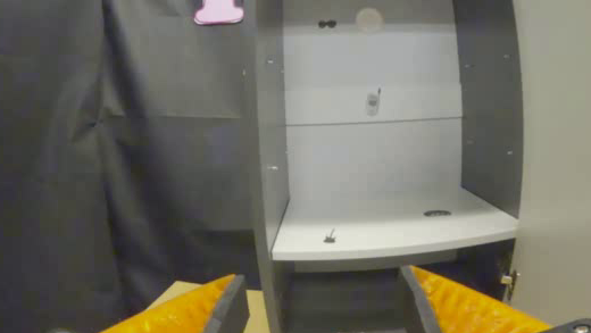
From where the picture was taken, point [218, 118] is about one thousand ninety millimetres away.
From where the picture was taken, point [463, 92] is about six hundred sixty-three millimetres away.
From where the picture was taken, point [254, 323] is about seven hundred ninety-three millimetres away.
From where the picture was taken, point [508, 81] is about four hundred seventy-five millimetres away.
From where the picture was taken, point [499, 73] is about four hundred ninety-eight millimetres away.
From where the picture was taken, point [152, 86] is about one thousand eighty millimetres away.
Seen from the camera, point [424, 148] lies at a depth of seven hundred eight millimetres.
